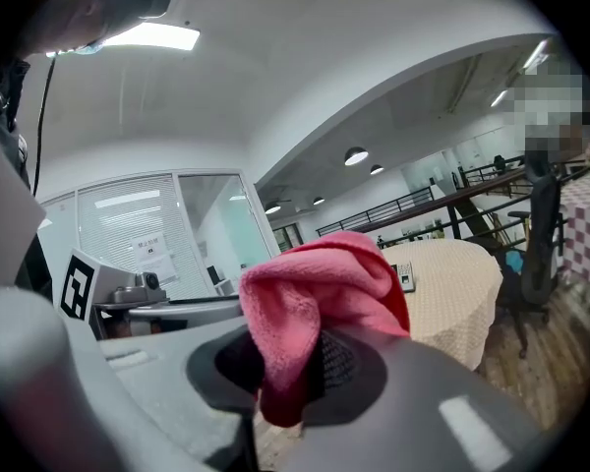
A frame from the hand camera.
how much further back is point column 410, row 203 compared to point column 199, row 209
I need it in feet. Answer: 13.2 ft
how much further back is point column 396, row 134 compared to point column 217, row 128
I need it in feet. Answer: 8.7 ft
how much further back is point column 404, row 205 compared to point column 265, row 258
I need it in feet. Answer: 11.9 ft
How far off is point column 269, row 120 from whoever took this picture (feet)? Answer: 6.4 ft
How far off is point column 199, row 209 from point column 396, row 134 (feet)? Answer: 24.0 ft
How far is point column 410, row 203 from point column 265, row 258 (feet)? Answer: 22.8 ft
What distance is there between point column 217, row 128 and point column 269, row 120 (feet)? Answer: 3.2 ft
